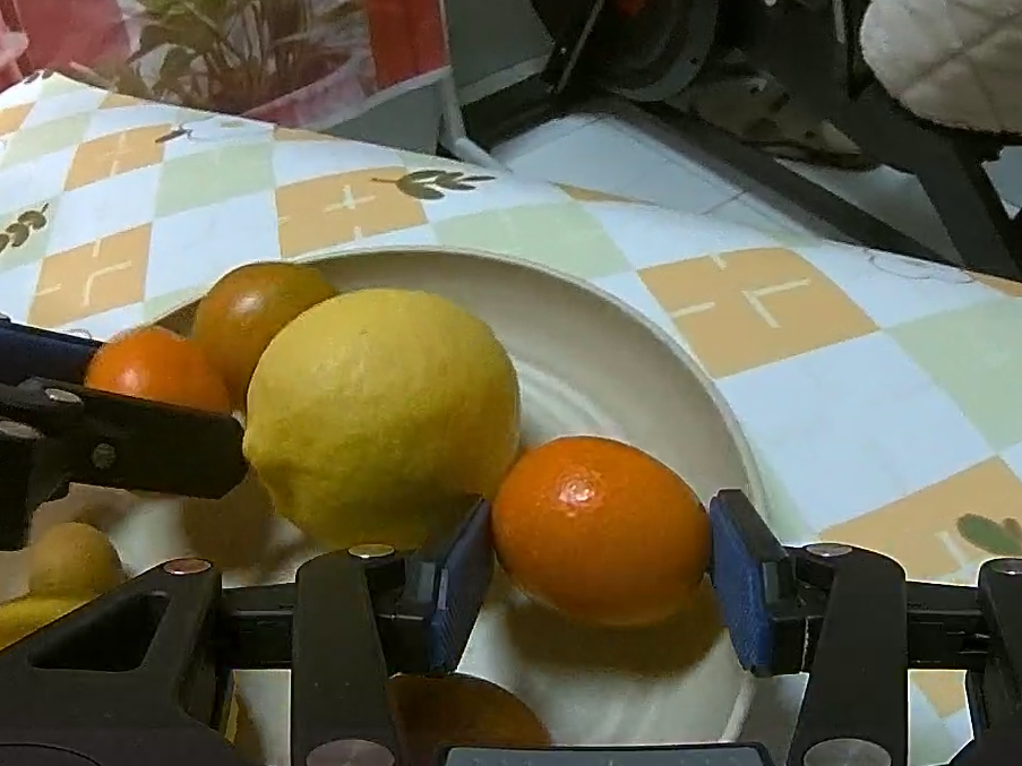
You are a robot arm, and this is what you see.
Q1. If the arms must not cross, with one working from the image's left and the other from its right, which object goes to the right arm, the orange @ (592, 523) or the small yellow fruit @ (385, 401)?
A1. The orange.

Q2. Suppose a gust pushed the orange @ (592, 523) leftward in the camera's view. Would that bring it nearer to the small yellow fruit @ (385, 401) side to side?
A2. Yes.

